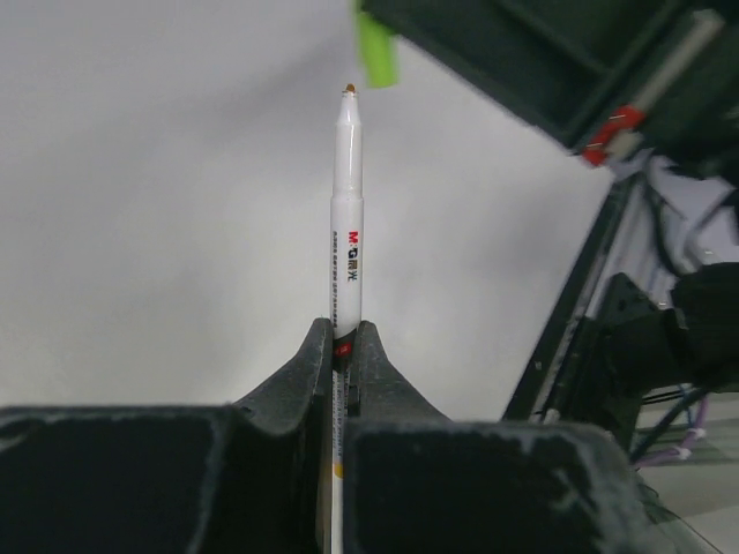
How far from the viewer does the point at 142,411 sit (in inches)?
1.42

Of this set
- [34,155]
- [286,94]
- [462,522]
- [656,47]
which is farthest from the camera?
[286,94]

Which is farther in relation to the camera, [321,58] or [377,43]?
[321,58]

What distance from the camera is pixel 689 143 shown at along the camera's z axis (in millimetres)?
166

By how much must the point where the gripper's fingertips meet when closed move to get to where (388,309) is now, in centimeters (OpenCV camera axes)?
(1.4, 0.3, 18.5)

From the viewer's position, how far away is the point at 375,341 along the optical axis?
0.128 m

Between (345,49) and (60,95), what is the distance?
246 mm

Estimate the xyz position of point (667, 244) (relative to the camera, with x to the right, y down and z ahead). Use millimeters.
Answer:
(370, -44, 552)

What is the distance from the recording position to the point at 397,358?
1.059ft

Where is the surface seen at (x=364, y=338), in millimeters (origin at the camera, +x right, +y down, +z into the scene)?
(-1, 17, 129)

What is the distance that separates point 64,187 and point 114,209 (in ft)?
0.097

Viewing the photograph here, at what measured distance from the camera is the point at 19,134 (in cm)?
26.5

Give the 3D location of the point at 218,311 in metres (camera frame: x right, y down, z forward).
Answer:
(-0.092, 0.019, 0.278)

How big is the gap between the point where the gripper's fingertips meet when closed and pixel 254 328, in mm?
154

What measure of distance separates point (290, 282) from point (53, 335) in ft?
0.449

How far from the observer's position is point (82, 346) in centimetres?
23.8

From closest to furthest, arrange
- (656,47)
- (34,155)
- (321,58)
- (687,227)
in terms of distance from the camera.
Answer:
(656,47), (34,155), (321,58), (687,227)

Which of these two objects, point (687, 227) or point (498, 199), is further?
point (687, 227)

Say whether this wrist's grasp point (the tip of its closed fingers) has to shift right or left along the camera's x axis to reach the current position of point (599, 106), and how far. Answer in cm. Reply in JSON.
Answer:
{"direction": "right", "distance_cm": 7.1}

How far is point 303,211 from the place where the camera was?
0.334 meters

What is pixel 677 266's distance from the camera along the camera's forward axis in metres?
0.547

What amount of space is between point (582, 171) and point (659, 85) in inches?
17.24

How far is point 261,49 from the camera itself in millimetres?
376

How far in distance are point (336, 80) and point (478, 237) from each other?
19.0cm

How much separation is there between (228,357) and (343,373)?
0.153 metres

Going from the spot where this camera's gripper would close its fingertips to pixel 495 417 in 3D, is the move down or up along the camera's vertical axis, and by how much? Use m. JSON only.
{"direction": "down", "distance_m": 0.085}

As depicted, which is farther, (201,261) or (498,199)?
(498,199)
